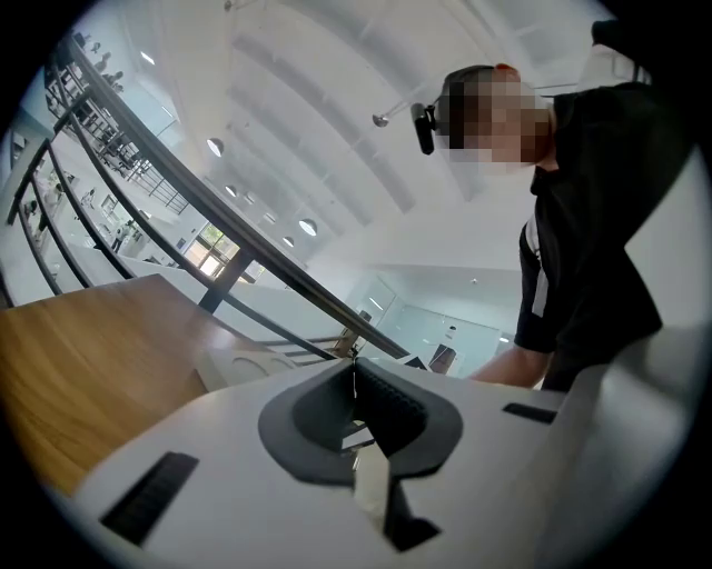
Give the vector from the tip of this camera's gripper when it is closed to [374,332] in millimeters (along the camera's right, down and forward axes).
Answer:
(92, 219, 738)

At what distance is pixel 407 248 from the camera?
274.2 centimetres

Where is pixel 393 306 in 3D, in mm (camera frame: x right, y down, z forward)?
(1033, 693, 4452)

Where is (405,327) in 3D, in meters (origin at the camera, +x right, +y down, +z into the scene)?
(1.301, 1.209, 4.150)

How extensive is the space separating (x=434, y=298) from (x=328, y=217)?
399.2 centimetres

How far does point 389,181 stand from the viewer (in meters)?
3.157

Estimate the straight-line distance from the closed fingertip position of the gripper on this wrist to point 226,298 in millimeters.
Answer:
611

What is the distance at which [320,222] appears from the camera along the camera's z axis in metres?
5.820

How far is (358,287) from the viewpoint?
3745 millimetres

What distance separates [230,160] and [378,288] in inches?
268.78

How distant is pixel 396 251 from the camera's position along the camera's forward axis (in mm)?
2913

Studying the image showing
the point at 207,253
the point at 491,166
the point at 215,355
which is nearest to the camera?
the point at 215,355

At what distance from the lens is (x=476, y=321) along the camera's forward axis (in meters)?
2.943

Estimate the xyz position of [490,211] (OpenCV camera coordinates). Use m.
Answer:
(1.863, -0.957, 1.851)

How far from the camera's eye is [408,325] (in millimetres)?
4120

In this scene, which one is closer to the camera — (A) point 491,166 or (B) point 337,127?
(A) point 491,166

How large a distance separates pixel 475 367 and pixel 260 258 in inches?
142.18

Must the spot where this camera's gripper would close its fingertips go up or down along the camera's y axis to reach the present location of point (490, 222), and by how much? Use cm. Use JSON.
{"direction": "up", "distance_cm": 80.8}

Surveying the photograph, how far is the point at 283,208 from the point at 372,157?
406.4 cm

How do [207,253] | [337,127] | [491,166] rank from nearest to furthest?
[491,166], [337,127], [207,253]

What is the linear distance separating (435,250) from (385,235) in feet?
5.149

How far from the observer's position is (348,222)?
4.950 metres

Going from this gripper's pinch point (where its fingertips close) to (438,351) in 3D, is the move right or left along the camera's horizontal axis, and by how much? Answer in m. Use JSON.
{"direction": "right", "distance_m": 0.774}

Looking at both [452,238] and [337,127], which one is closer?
[452,238]

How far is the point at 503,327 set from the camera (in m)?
2.487

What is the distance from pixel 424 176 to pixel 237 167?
6323mm
